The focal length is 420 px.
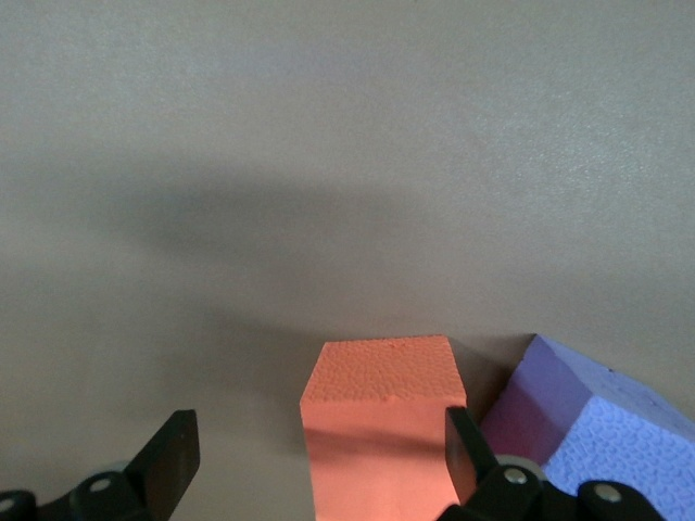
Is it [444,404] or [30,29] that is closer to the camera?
[444,404]

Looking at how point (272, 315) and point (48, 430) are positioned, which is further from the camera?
point (48, 430)

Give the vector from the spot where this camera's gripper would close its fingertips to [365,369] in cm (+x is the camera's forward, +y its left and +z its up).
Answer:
(0.9, -1.7, 1.6)

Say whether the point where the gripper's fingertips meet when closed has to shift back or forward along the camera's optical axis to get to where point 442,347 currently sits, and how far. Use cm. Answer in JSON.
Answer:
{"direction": "forward", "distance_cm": 2.3}

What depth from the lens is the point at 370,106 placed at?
7.19 inches

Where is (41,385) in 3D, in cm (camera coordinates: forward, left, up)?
(22.9, 17.0, -6.8)

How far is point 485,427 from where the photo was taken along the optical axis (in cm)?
19.9

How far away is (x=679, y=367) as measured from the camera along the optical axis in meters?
0.191

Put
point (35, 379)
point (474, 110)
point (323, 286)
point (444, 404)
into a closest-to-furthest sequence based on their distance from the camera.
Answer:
point (444, 404), point (474, 110), point (323, 286), point (35, 379)

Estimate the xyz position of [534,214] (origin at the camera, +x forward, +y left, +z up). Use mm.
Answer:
(184, -81, 21)

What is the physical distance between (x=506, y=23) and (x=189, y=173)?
0.501 ft

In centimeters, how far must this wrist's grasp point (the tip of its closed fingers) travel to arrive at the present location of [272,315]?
6.1

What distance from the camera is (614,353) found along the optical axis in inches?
7.60

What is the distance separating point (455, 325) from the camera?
0.198m

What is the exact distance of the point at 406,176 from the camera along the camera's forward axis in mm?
187

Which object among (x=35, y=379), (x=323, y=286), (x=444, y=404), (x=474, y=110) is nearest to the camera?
(x=444, y=404)

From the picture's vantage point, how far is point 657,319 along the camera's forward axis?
7.39 inches

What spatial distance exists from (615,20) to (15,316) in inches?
12.42

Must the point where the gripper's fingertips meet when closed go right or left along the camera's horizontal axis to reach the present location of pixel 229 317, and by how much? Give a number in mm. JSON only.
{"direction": "left", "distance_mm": 49}

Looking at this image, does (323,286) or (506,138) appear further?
(323,286)

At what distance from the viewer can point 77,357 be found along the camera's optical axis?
0.732 ft

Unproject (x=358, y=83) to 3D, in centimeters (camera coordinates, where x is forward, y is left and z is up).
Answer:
(18.1, -0.4, 7.8)

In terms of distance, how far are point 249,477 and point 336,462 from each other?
99 mm

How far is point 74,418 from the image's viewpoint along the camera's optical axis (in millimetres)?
231

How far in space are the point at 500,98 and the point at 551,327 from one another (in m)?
0.105

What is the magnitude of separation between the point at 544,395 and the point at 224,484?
0.174 meters

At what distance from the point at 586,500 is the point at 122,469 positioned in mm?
117
